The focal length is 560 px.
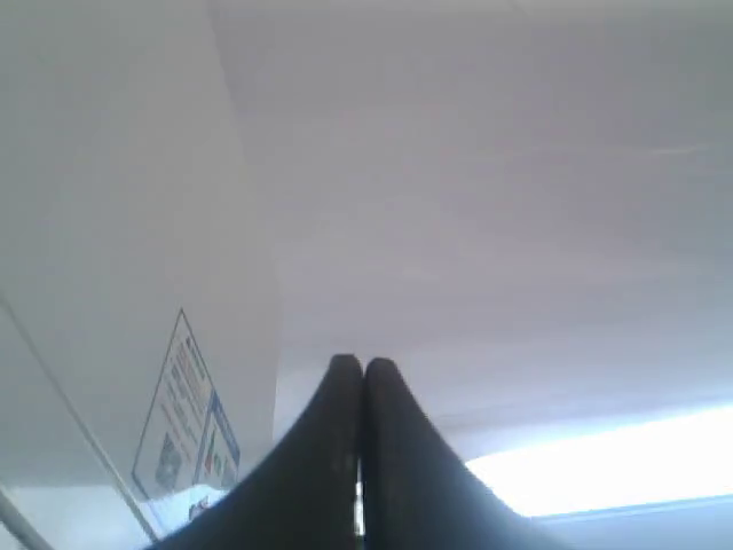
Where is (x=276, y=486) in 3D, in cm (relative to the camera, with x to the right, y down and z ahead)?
(-1.1, 2.9, 7.1)

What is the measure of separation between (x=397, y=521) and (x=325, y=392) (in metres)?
0.037

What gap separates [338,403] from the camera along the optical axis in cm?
9.4

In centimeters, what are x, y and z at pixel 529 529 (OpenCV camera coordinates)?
(1.8, 3.0, 6.3)

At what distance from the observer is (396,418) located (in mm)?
90

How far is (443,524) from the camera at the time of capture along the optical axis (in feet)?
0.207

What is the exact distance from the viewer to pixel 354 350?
64.5 cm

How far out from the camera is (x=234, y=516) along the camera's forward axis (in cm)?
6.4

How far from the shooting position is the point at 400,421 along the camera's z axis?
89 mm

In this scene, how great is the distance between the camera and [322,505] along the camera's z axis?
66mm

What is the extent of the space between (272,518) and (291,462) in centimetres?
1.4

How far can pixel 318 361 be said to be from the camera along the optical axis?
2.144 ft

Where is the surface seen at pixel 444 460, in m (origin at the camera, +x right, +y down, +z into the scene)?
(0.011, 0.029, 0.079)

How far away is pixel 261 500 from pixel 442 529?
2.1 cm

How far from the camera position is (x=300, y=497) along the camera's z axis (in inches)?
2.69
